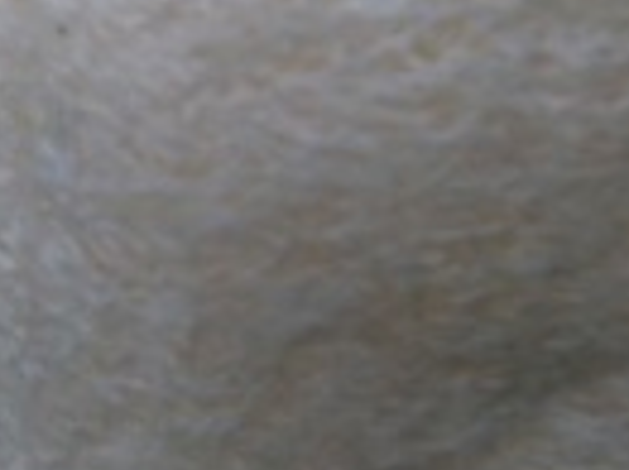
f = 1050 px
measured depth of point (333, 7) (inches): 2
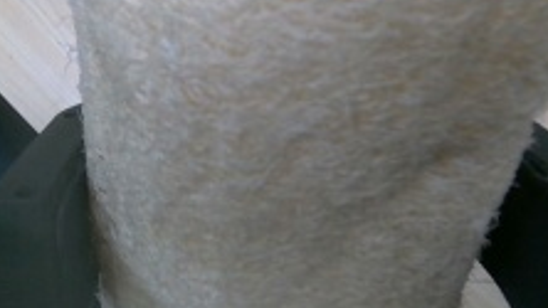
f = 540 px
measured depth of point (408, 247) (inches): 3
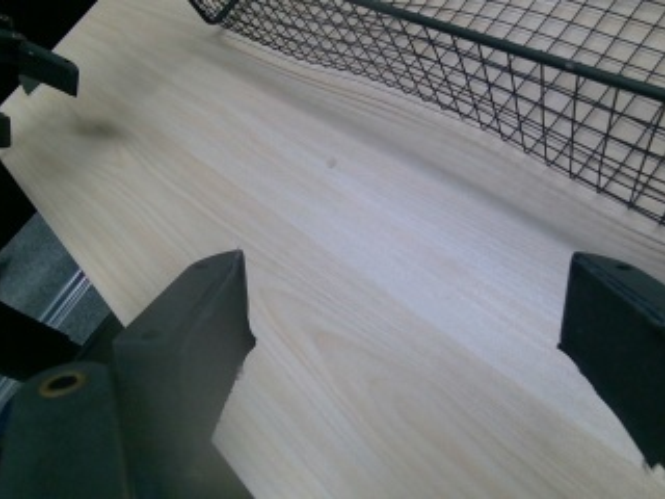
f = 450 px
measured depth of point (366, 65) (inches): 11
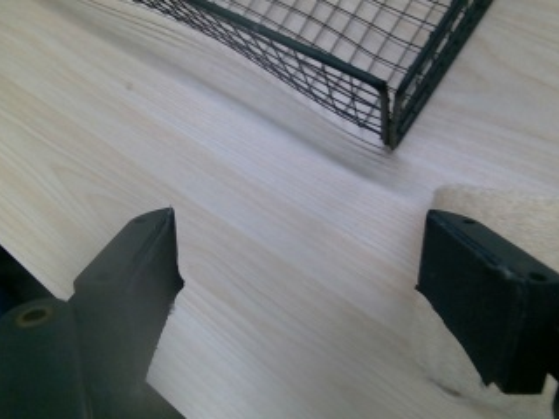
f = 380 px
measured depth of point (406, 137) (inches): 8
